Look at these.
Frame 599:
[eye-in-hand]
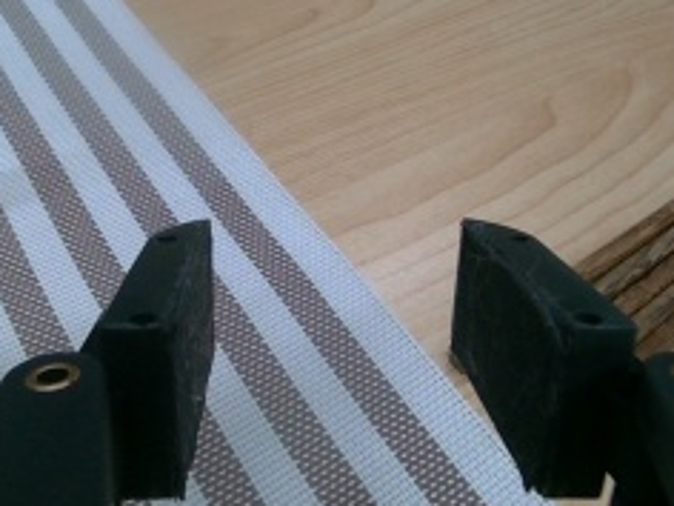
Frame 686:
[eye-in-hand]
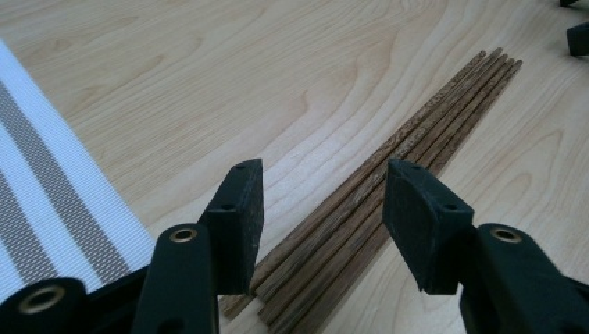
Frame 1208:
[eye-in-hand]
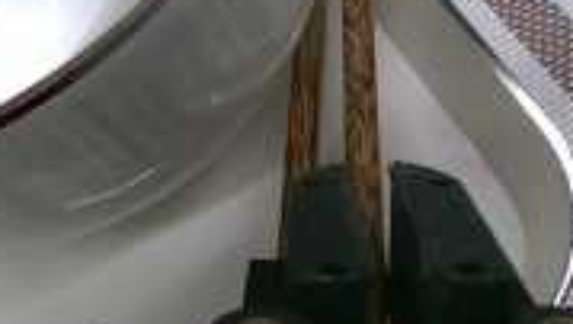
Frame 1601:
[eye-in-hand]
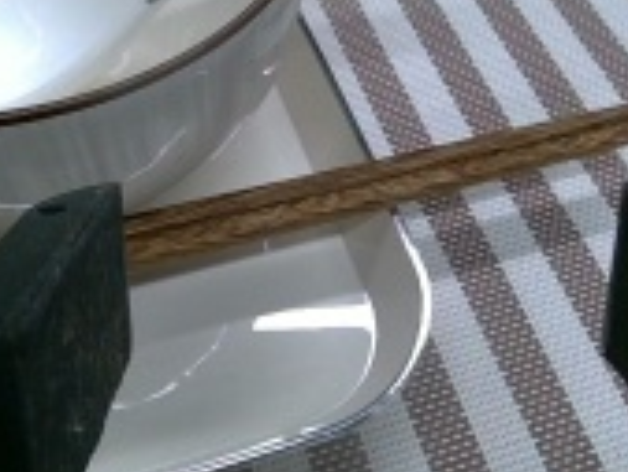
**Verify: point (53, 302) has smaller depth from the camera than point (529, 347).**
Yes.

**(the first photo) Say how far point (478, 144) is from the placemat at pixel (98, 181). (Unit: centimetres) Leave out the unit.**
13.8

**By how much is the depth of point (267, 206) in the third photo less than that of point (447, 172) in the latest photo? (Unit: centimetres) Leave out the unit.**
3.2

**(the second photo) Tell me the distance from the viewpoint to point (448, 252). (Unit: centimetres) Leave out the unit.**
7.2

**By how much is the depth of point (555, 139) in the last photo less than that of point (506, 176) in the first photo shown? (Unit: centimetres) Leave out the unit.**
4.8

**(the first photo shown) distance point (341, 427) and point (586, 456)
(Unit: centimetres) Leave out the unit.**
9.0

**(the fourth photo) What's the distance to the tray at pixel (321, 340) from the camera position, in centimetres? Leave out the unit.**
17.4

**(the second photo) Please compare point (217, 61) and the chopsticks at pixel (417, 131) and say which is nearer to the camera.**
chopsticks at pixel (417, 131)

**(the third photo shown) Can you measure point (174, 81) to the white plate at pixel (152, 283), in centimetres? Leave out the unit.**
6.3

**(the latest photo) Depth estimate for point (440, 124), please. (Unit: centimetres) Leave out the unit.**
21.2

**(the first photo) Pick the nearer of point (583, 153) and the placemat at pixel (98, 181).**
placemat at pixel (98, 181)

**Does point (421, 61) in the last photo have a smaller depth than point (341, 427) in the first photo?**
No.

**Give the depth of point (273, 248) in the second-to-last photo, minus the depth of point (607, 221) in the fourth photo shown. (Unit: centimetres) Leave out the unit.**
-6.3

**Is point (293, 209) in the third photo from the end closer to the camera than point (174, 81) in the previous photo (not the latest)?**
No.

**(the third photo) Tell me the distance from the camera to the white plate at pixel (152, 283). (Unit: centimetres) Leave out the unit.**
14.0

